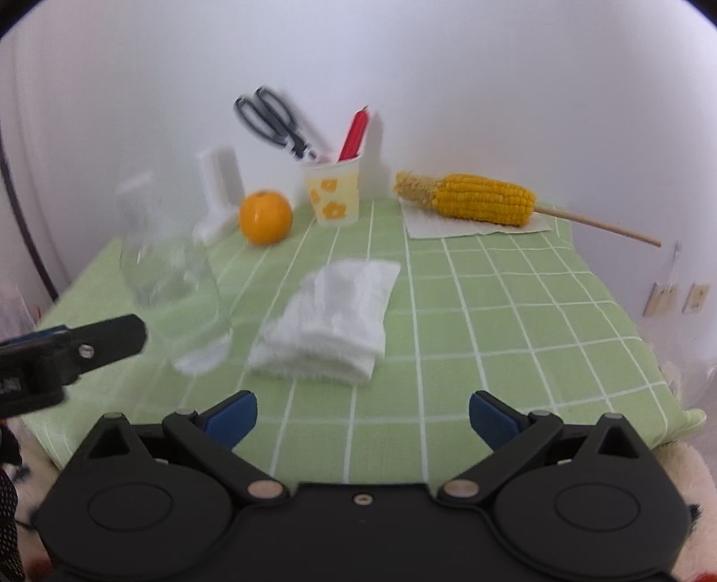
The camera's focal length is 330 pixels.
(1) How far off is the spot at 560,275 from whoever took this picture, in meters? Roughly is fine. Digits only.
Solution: 0.26
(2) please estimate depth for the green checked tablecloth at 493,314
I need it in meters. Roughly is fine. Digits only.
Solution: 0.23
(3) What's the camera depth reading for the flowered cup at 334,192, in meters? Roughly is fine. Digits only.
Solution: 0.34
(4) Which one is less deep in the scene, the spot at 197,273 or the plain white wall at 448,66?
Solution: spot at 197,273
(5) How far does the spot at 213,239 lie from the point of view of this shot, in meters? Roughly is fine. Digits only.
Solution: 0.39
